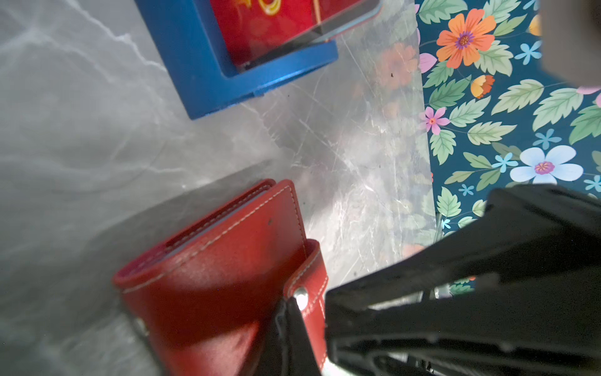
Centering the claw on the wallet at (211, 293) means moving it 0.027 meters to the left and 0.028 meters up.
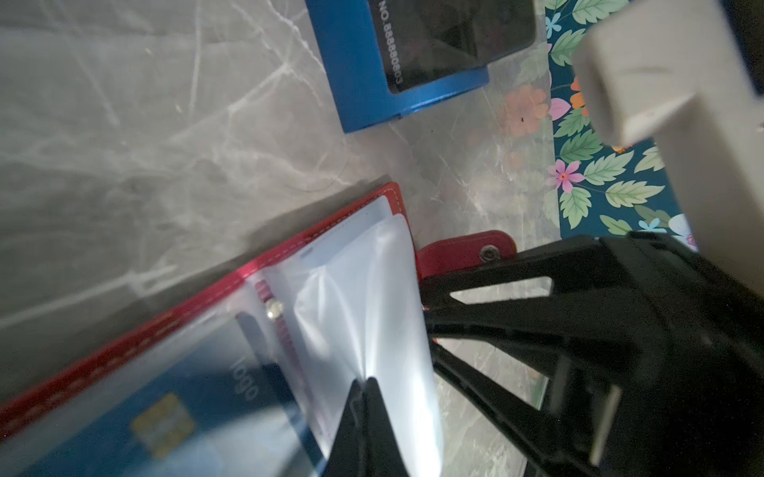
Centering the claw on the small blue card rack at (396, 62) means moving it 0.009 meters to the right and 0.098 meters up.
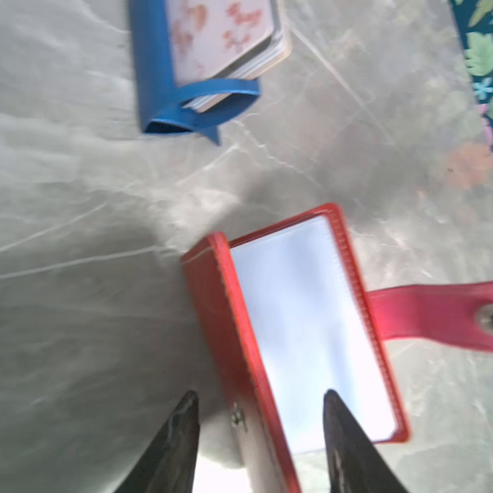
Centering the claw on the credit cards at (222, 33) means moving it 0.020 meters to the left and 0.111 meters up.
